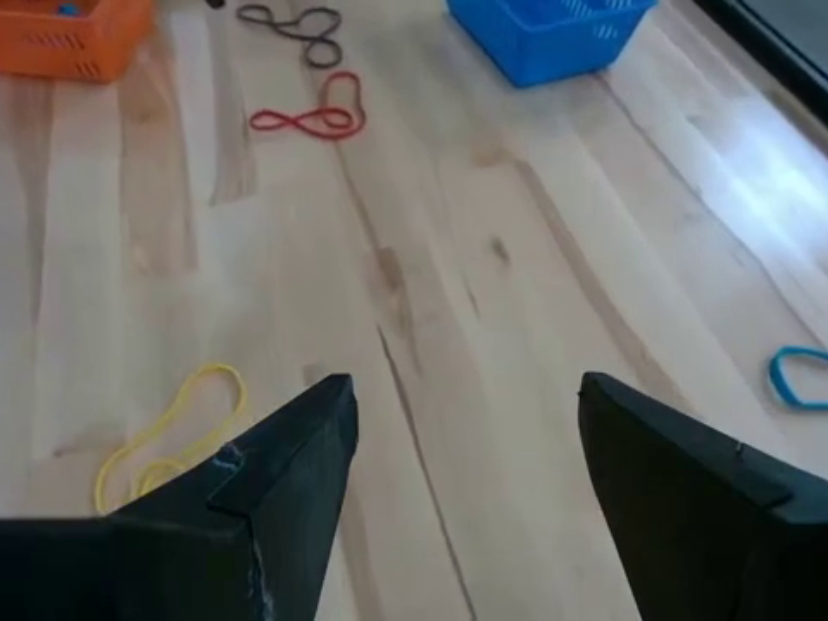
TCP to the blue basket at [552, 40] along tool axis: 33 cm
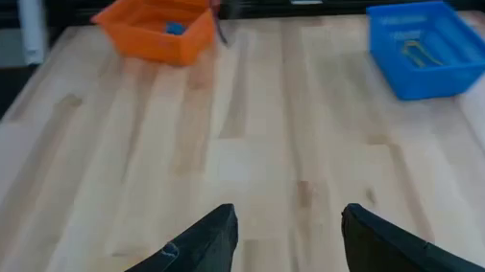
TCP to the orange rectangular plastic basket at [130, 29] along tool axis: 37 cm
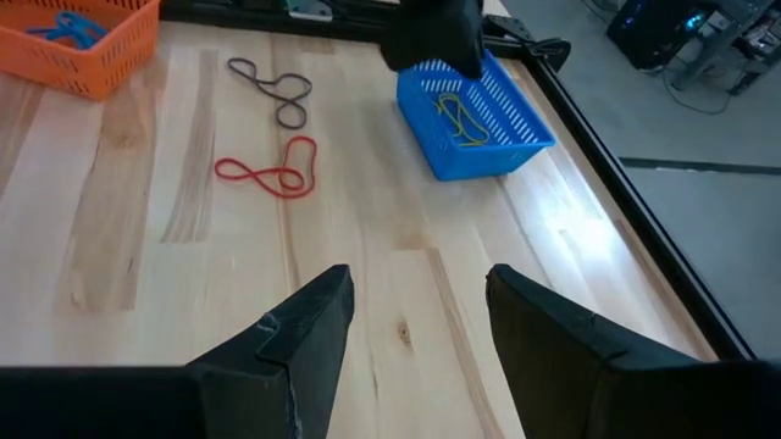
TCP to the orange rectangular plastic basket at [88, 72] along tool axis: 23 cm
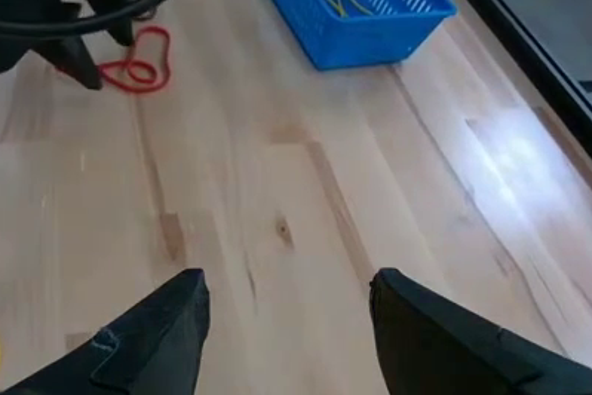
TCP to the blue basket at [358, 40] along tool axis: 29 cm
